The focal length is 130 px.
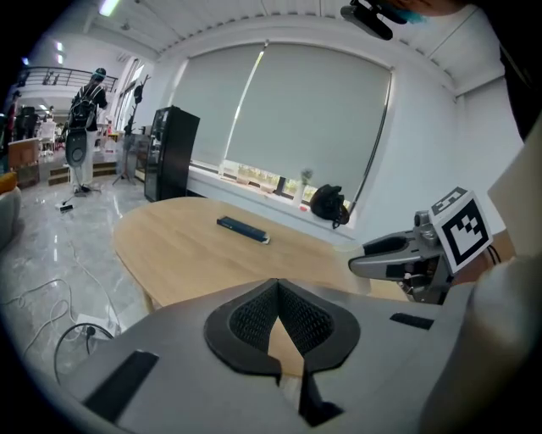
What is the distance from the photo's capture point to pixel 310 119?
3.931 ft

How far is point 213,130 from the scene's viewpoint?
4.927 feet

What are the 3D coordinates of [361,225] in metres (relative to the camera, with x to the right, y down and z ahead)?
(0.887, 0.101, 1.164)

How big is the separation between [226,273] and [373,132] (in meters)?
1.774

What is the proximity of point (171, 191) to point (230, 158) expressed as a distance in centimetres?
82.3

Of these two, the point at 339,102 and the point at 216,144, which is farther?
the point at 216,144

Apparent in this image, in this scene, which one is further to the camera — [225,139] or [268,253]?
[225,139]

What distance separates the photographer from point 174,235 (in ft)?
0.929

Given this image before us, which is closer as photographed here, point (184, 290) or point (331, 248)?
point (184, 290)

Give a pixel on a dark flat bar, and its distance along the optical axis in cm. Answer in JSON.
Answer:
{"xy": [242, 229], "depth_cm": 39.6}

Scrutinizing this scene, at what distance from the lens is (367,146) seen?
3.692ft

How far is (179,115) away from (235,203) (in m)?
1.120

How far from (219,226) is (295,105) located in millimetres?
1568

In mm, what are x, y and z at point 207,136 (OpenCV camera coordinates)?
(-947, -1120, 1550)

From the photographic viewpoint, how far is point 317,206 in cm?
121.9

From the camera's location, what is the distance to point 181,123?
96.1 centimetres

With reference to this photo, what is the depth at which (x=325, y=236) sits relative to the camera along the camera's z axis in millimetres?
1294

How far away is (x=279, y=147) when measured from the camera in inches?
54.01
